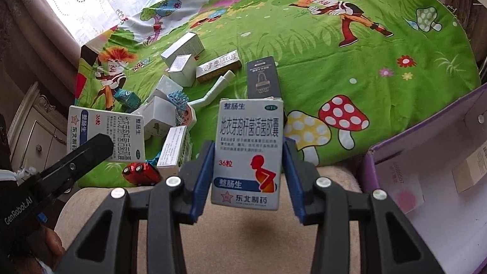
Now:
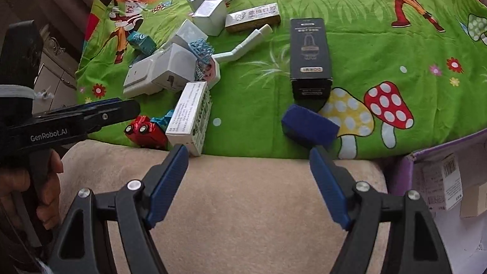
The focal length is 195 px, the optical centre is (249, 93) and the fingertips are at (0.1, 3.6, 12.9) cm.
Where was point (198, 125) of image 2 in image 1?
[183, 159]
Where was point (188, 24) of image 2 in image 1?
[165, 79]
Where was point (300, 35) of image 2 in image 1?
[254, 74]
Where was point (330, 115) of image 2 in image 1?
[290, 134]
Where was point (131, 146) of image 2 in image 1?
[129, 187]
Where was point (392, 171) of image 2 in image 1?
[361, 169]
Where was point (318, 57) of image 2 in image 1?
[269, 89]
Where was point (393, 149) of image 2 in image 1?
[353, 150]
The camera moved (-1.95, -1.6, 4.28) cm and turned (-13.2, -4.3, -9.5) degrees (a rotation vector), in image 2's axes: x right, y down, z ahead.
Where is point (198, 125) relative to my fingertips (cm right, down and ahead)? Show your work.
Same point in image 1: (183, 159)
Lens distortion: too large to triangulate
Depth by eye ~ 17.0 cm
Right of the camera ~ -4.6 cm
Down from the camera ~ 2.8 cm
From the fingertips = (right, down, depth) - fingertips = (-4.6, 2.8, 17.0) - (0.1, 3.6, 12.9) = (-4.7, -0.8, 4.1) cm
Between the fingers? no
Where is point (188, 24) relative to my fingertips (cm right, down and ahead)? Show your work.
Same point in image 1: (165, 79)
Lens distortion: small
Corrected for the turn = (165, 79) rotated by (13.2, 4.3, 9.5) degrees = (185, 20)
Shift in y = 20 - 24 = -4 px, too small to triangulate
Depth by eye ~ 23.6 cm
Right of the camera ~ -8.1 cm
Down from the camera ~ -9.1 cm
From the fingertips = (right, down, depth) - fingertips = (-8.1, -9.1, 23.6) - (0.1, 3.6, 12.9) = (-8.2, -12.7, 10.7) cm
Between the fingers? no
